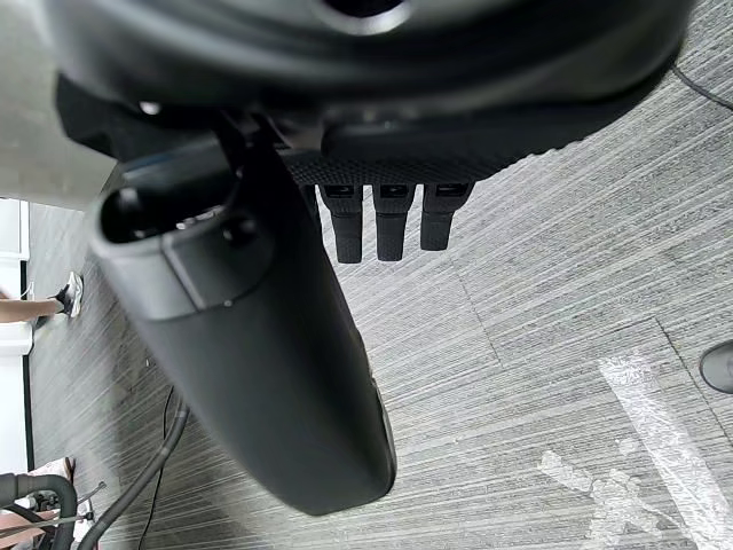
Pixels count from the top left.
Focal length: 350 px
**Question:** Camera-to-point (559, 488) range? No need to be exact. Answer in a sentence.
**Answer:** Point (559, 488) is at a depth of 56 cm.

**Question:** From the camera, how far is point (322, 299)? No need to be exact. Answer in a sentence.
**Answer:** The distance from the camera to point (322, 299) is 6 cm.

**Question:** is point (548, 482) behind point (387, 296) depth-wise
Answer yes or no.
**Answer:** No

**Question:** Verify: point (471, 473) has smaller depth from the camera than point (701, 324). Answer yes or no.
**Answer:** No

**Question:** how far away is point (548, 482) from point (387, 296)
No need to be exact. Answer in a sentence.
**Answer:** Point (387, 296) and point (548, 482) are 45 cm apart.

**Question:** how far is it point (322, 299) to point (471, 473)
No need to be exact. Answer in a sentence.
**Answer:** The Euclidean distance from point (322, 299) to point (471, 473) measures 72 cm.

